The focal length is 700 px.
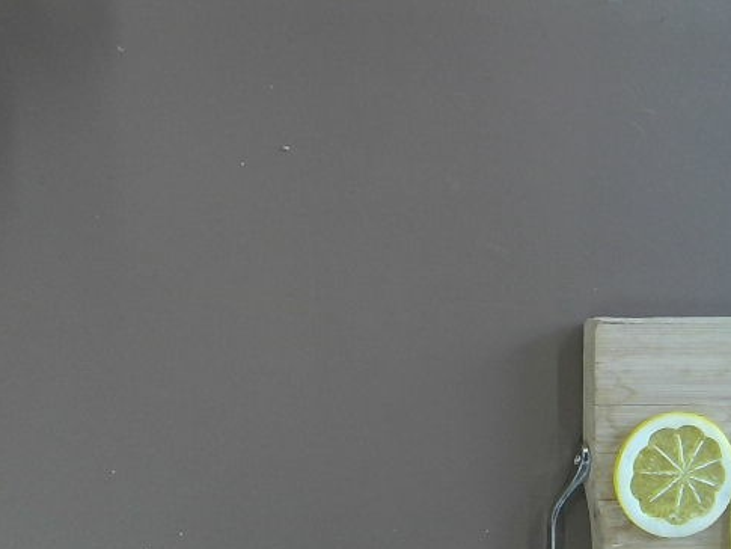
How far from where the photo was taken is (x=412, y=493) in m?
0.340

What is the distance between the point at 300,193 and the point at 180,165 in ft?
0.193

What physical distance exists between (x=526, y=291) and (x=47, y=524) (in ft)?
0.839

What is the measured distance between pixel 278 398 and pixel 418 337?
0.244 feet

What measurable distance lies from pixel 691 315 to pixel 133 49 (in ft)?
0.994

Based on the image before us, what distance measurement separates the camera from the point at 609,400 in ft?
1.078

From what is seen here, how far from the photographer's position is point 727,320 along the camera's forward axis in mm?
332

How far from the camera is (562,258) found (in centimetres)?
34.6

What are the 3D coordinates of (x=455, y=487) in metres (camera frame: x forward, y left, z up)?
(0.341, -0.045, -0.105)

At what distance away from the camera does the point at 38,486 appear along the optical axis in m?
0.332

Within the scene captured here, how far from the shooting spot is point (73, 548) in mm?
332

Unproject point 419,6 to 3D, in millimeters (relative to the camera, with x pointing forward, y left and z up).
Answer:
(345, -27, 131)

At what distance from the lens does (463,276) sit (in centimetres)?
34.4

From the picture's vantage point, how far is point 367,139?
343 mm

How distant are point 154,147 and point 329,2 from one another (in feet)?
0.360

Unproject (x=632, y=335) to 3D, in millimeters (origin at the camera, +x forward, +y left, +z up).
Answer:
(330, -127, -29)

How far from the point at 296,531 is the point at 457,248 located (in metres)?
0.159

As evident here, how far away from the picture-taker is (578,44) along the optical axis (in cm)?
34.8
